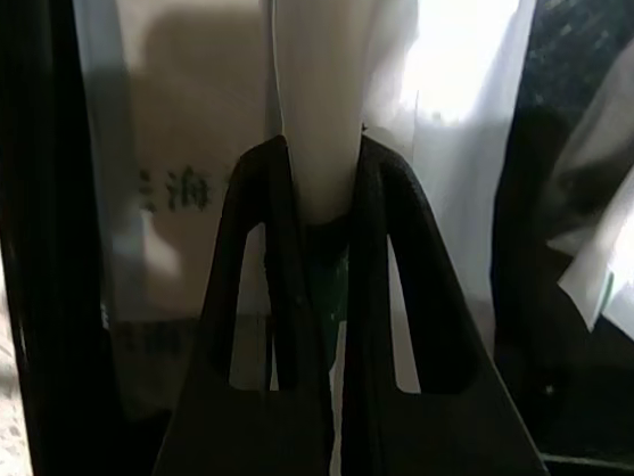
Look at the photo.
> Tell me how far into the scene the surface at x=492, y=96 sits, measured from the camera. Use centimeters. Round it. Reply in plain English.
In camera coordinates, the surface at x=492, y=96 has a depth of 14 centimeters.
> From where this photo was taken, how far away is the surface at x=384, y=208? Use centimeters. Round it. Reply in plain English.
The surface at x=384, y=208 has a depth from the camera of 11 centimeters.
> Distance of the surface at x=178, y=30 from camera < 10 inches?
yes
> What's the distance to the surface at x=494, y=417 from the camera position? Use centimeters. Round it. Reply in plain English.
The camera sees the surface at x=494, y=417 at a depth of 8 centimeters.
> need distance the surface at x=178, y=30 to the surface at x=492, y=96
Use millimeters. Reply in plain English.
The direct distance between the surface at x=178, y=30 and the surface at x=492, y=96 works out to 61 millimeters.
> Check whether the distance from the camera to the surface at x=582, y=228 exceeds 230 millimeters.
no
